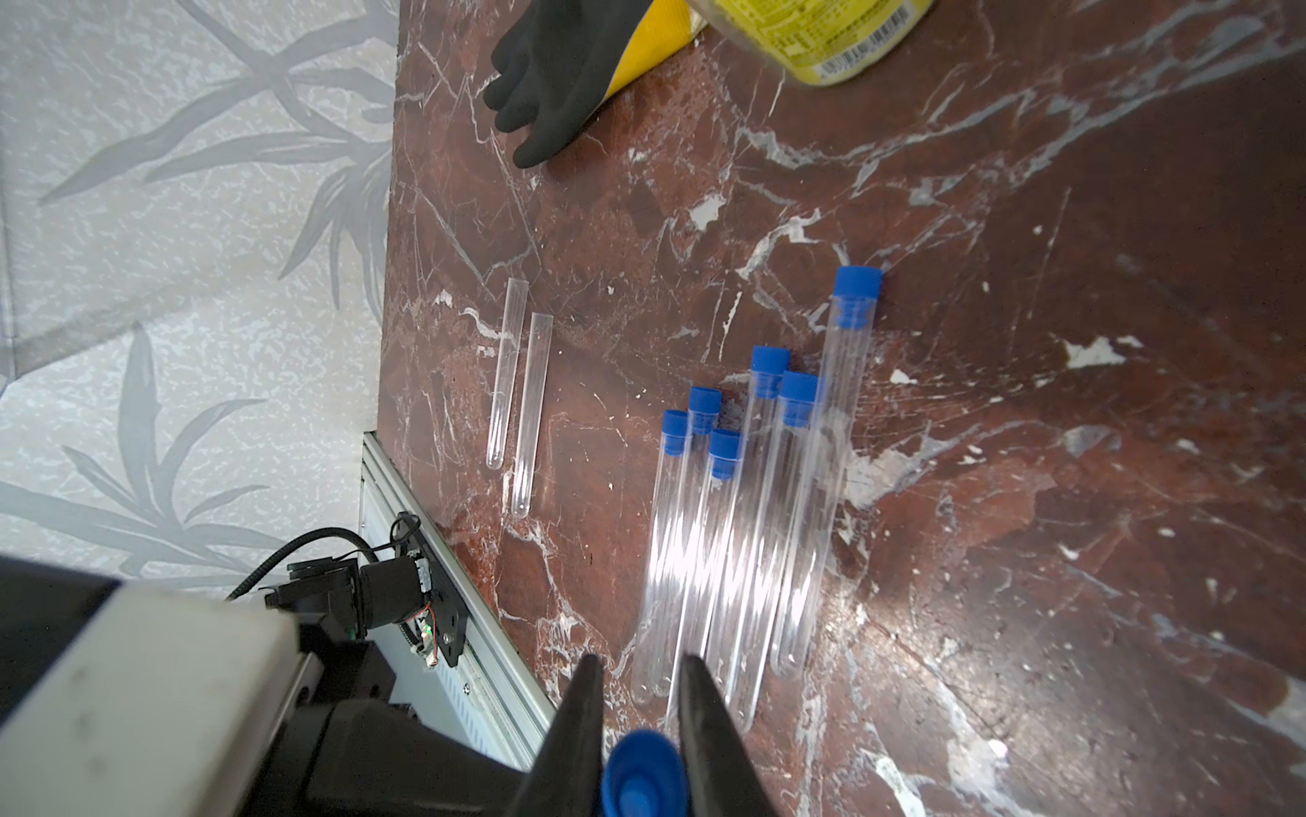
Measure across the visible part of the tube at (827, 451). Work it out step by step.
Actual span ≈ 16.1 cm
Edge pixels: (787, 675), (861, 267)
Span in pixels = √((861 − 787)² + (675 − 267)²) = 415 px
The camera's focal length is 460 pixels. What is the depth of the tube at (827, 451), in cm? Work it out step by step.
Depth = focal length × actual span / span in pixels = 460 × 16.1 / 415 = 17.8 cm
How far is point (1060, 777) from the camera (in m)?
0.140
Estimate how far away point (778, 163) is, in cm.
20.0
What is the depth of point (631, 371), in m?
0.273
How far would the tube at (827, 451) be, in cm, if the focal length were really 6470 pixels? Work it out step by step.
Depth = focal length × actual span / span in pixels = 6470 × 16.1 / 415 = 251.0 cm
